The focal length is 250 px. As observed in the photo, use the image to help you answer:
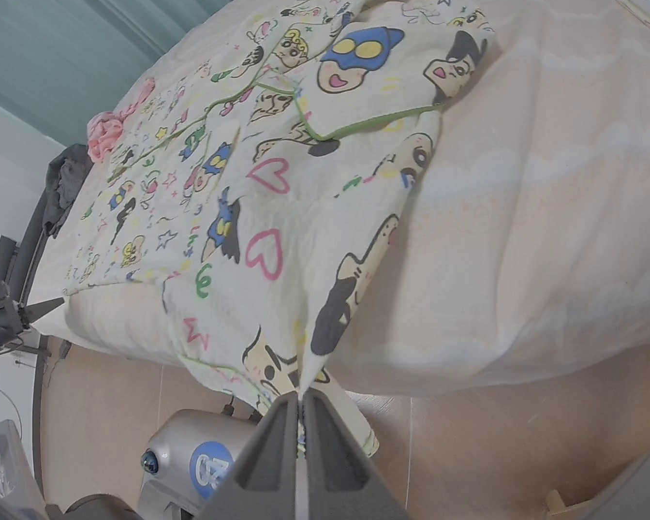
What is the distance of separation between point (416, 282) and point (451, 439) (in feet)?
1.677

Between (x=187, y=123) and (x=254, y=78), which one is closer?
(x=254, y=78)

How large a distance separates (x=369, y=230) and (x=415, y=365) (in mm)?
62

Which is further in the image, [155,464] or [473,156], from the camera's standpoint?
[155,464]

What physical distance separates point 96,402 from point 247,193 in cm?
147.9

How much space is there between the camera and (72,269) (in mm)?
323

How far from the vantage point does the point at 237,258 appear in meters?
0.113

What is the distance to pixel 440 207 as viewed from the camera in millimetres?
108

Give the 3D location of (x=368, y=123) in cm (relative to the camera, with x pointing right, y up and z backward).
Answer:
(2.5, 7.5, -12.9)

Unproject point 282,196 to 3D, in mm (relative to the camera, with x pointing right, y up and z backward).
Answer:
(-20, 30, -116)

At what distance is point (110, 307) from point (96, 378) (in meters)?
1.254

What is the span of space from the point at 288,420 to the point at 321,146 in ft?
0.434

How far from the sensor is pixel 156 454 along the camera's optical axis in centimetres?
30.8

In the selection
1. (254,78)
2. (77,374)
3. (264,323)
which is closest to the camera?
(264,323)

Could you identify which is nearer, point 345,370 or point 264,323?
point 264,323

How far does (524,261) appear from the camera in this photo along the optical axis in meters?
0.088

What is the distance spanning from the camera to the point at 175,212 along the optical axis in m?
0.201

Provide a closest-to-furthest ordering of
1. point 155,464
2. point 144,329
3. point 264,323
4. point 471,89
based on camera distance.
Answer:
point 264,323, point 471,89, point 144,329, point 155,464

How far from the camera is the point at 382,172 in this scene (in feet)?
0.345

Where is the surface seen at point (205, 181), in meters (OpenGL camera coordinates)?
(-0.100, 0.068, -0.193)

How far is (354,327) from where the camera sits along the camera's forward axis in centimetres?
11.5

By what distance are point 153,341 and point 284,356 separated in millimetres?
166

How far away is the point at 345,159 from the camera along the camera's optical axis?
0.128 meters
